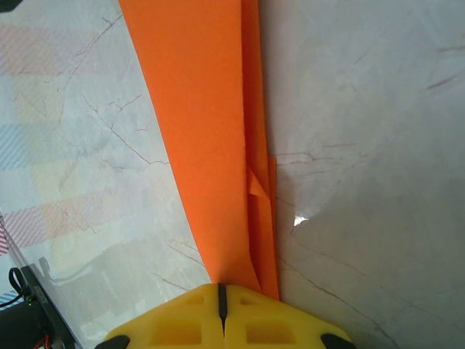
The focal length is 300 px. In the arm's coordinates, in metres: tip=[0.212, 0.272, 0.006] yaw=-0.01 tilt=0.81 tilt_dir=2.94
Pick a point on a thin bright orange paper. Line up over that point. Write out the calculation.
Thin bright orange paper: at (198, 48)
Spot straight below the gripper: (231, 297)
Error right in the picture: about -0.005 m
Error up in the picture: about 0.071 m
Picture right, in the arm's axes = (cos(yaw), sin(yaw)) = (cos(-0.01), sin(-0.01)) = (1.000, -0.010)
Picture up, in the arm's axes = (-sin(yaw), cos(yaw)) = (0.010, 1.000)
Move = error right * picture right + error up * picture up = -0.005 * (1.000, -0.010) + 0.071 * (0.010, 1.000) = (-0.004, 0.071) m
New position = tip + move = (0.212, 0.272) + (-0.004, 0.071) = (0.208, 0.343) m
Distance to move = sqrt((-0.004)^2 + 0.071^2) = 0.071 m
Lined up already (within 0.02 m)? 0.071 >= 0.02, so no
